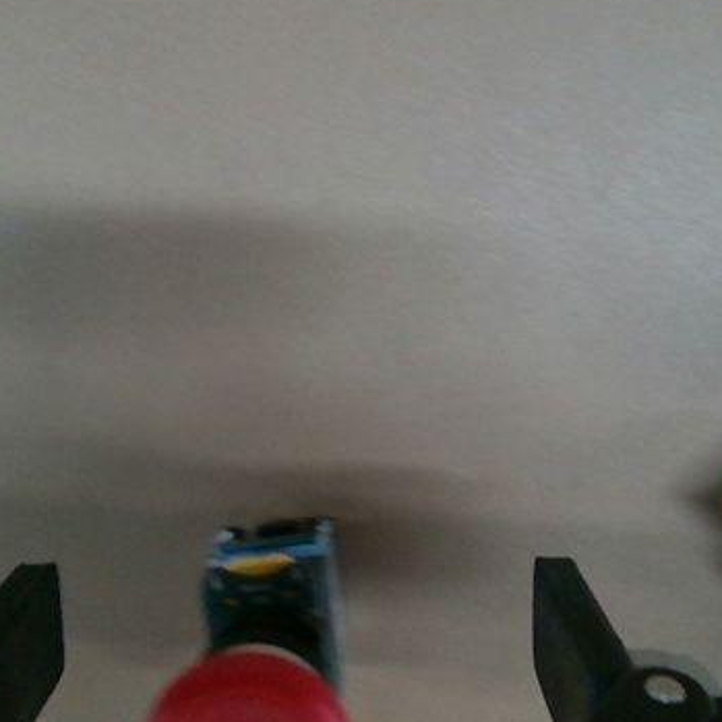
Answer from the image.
<question>Determine the left-right offset of the red button from the fingertips. Use millimeters. A rough figure will do.</question>
<answer>Relative to the jaws, the side-to-side position of the red button is 9 mm left.</answer>
<question>In the gripper's frame, where vertically is the red button compared with the gripper's line of pointing (millimeters)? A rough figure will do.</question>
<answer>In the gripper frame, the vertical correction needed to align with the red button is 13 mm down.</answer>
